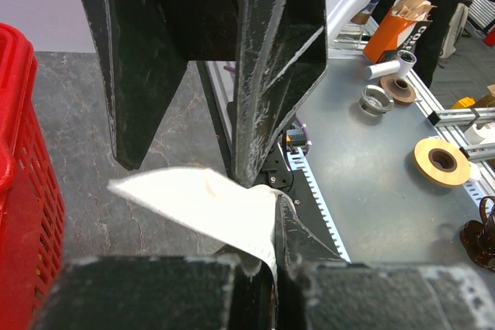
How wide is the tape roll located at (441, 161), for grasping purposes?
Around 11.8 centimetres across.
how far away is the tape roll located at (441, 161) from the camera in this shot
Close to 62.7 centimetres.
